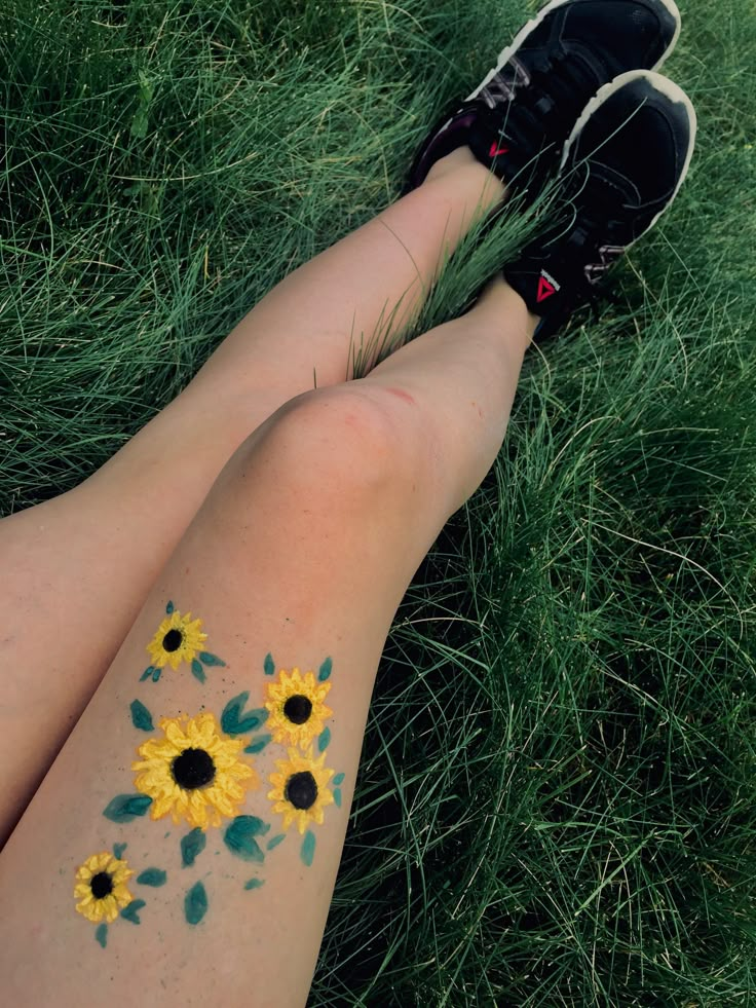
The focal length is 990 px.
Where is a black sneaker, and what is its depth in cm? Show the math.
Location: (608, 191)
Edges: (536, 333), (670, 80)
Apparent size = sqrt((670 - 536)**2 + (333 - 80)**2) = 286 px
Actual size ~ 22.0 cm
Depth = focal length * actual size / apparent size = 990 * 22.0 / 286 = 76.2 cm
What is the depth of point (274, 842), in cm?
42.3
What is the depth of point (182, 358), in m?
0.680
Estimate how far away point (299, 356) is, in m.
0.593
